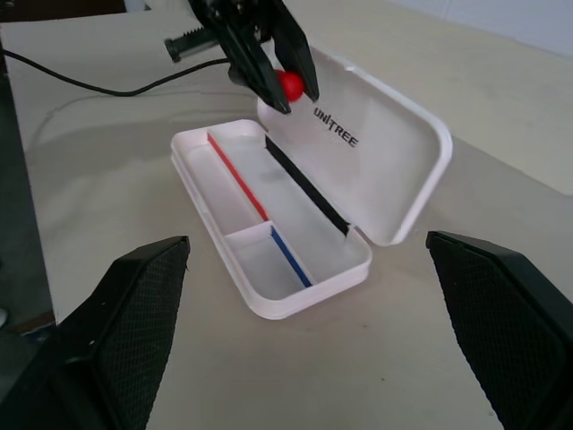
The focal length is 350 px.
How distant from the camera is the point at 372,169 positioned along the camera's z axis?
23.0 cm

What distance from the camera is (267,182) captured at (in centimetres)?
30.2

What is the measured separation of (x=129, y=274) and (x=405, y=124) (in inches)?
7.00

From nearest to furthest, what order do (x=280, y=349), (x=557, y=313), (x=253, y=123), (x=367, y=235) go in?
(x=557, y=313), (x=280, y=349), (x=367, y=235), (x=253, y=123)

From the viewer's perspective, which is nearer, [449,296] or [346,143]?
[449,296]

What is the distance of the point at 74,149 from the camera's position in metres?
0.335

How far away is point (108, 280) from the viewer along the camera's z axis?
6.8 centimetres

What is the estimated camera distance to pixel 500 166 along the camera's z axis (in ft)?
1.113

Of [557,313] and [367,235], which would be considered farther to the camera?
[367,235]

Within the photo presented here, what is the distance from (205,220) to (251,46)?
0.399 feet

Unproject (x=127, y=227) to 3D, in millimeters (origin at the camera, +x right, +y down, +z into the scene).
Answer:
(-115, 10, 261)

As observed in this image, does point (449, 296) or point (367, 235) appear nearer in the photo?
point (449, 296)

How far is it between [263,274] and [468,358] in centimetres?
16.0

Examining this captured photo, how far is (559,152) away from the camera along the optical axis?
36.3 cm

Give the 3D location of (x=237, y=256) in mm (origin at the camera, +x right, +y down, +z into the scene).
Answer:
(-30, 28, 241)

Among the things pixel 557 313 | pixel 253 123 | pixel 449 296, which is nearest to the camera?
pixel 557 313

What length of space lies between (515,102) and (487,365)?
1.592 feet

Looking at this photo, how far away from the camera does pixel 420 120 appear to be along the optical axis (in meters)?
0.191

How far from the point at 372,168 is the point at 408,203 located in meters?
0.036

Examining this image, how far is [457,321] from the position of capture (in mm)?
86

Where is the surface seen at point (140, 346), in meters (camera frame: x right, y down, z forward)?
(-0.028, 0.025, 0.068)

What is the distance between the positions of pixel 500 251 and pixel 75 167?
1.103 feet

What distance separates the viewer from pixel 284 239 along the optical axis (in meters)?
0.239
